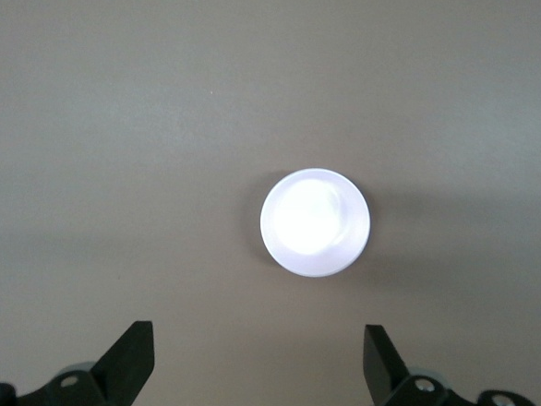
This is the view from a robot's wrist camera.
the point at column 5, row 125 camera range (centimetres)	44.0
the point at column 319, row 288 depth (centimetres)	44.4
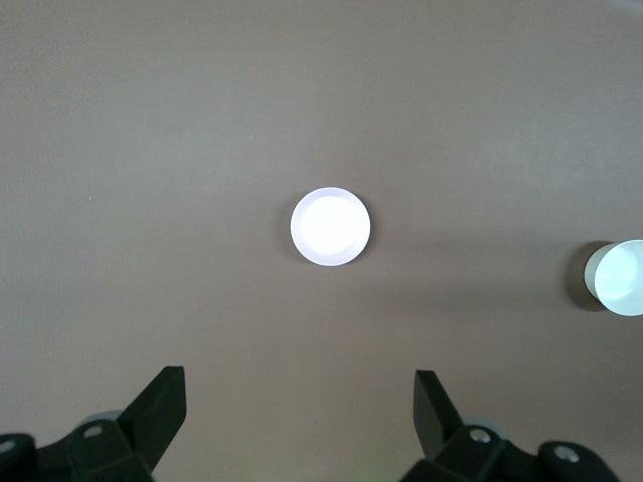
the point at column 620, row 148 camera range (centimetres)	60.6
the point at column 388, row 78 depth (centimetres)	60.2
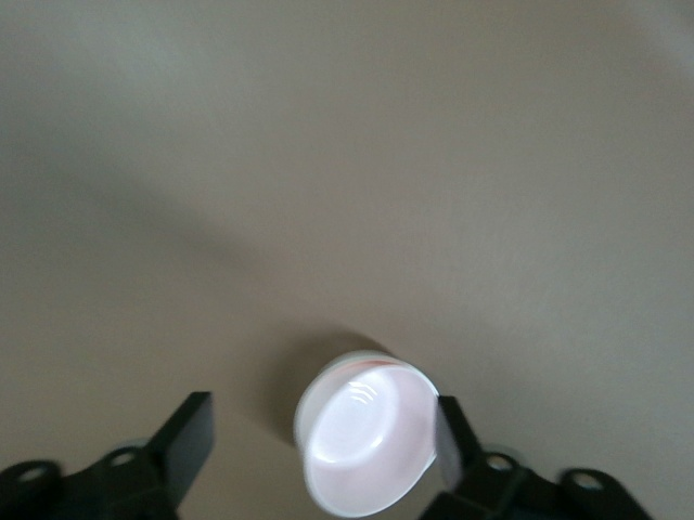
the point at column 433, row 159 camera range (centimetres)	34.6
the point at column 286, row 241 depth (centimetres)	34.6
